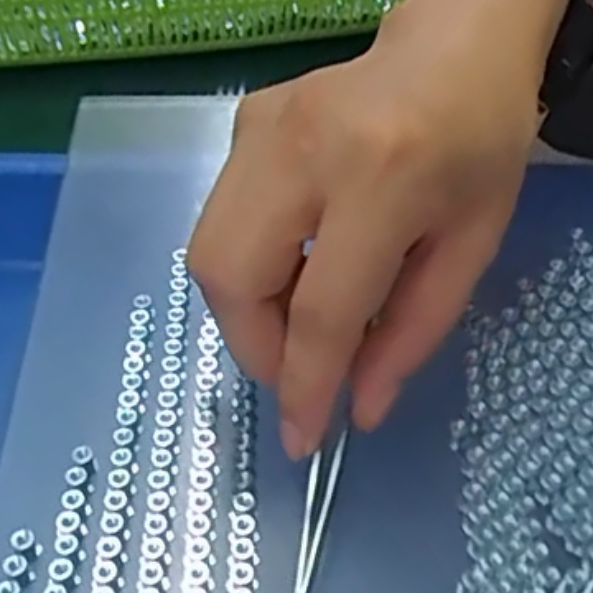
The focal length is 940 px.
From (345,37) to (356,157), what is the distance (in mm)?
303

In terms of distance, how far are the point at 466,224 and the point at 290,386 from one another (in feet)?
0.202

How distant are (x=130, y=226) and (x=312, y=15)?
0.213m

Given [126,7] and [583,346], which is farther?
[126,7]

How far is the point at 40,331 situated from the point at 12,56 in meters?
0.238

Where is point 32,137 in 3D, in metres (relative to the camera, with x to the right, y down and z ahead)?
(-0.144, -0.087, 0.514)

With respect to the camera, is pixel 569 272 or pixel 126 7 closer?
pixel 569 272

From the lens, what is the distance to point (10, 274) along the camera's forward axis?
0.371 m

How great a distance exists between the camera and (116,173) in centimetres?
34.2

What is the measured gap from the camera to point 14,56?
470mm

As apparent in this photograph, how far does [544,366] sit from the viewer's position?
26.9cm

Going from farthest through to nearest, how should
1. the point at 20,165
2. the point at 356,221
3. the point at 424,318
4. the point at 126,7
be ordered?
the point at 126,7, the point at 20,165, the point at 424,318, the point at 356,221

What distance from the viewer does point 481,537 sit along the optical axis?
0.768 ft

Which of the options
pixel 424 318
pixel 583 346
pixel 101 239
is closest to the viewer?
pixel 424 318

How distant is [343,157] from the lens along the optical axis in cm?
22.0

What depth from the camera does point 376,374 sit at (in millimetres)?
242

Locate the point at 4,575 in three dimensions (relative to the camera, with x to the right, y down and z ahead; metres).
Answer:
(-0.067, 0.064, 0.222)

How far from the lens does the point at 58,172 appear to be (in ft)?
1.147

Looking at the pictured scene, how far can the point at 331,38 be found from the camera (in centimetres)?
50.0

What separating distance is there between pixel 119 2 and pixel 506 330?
0.284 meters

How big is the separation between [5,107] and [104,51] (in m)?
0.061

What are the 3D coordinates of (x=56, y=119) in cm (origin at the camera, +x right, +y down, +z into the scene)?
(-12.9, -9.5, 50.4)

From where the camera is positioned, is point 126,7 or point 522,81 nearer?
point 522,81
